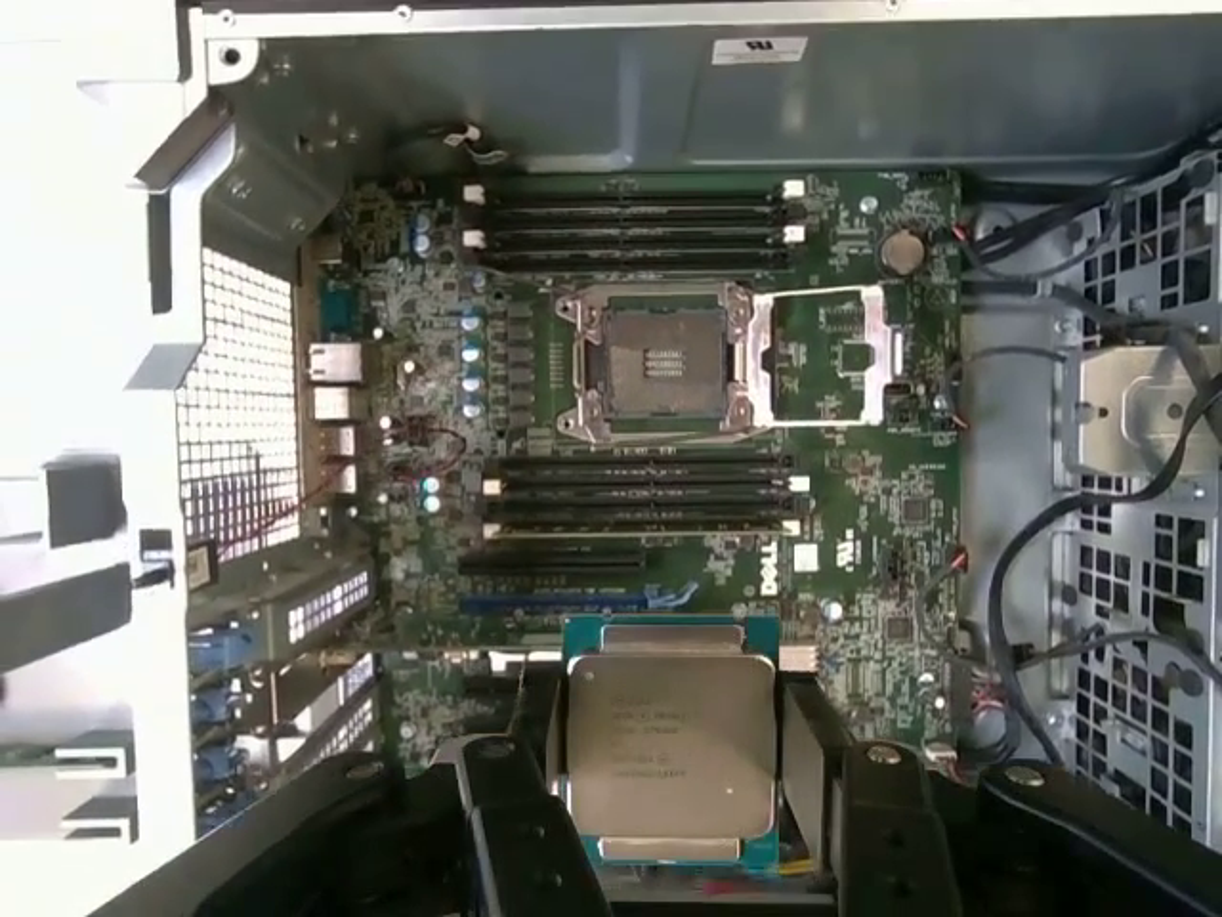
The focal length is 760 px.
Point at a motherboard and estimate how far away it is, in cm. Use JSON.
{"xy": [655, 386], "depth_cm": 36.1}
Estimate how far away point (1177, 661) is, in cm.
30.5
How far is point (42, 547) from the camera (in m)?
0.39
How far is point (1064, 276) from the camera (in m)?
0.37
